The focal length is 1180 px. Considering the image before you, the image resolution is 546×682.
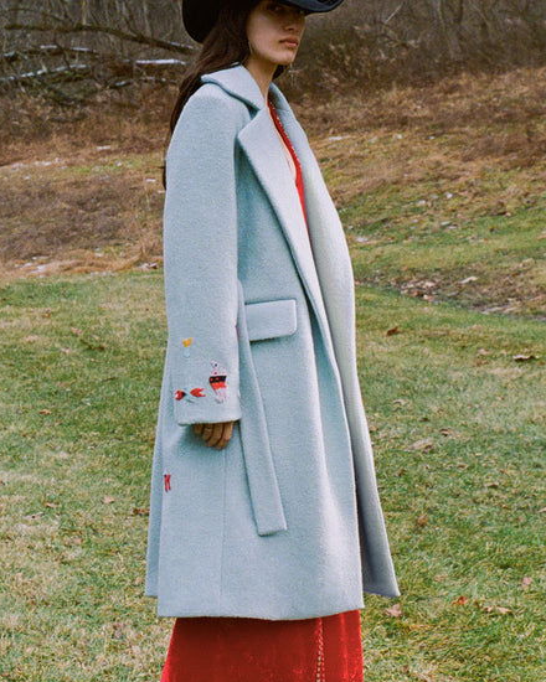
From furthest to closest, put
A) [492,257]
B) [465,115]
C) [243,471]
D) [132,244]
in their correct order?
[465,115] → [132,244] → [492,257] → [243,471]

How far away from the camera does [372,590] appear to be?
3.00 metres

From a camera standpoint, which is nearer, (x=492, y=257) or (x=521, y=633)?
(x=521, y=633)

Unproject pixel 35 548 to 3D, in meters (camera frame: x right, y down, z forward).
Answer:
(-1.07, 0.93, 5.37)

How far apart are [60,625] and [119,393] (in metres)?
4.14

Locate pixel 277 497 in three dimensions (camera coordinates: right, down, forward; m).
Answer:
(0.01, 0.35, 2.68)

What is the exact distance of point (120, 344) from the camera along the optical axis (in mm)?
10172

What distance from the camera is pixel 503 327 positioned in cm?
1013

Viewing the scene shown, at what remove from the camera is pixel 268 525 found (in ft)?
8.81

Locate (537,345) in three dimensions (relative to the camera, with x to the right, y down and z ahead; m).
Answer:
(2.07, 0.03, 9.29)

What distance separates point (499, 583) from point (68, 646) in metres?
1.69

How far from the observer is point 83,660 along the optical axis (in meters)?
4.13

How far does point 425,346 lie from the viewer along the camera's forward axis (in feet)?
31.4

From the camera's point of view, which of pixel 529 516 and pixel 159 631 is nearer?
pixel 159 631

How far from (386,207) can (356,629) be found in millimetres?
13950

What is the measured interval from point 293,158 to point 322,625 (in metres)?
1.13

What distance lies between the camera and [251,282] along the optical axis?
2.78 meters

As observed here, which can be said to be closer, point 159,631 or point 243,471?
point 243,471

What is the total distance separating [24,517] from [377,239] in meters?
10.1

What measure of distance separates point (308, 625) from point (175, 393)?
62cm

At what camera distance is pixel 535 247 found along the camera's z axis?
13.2 m

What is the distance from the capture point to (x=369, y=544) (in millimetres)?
2979

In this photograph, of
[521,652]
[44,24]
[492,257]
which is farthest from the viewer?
[44,24]
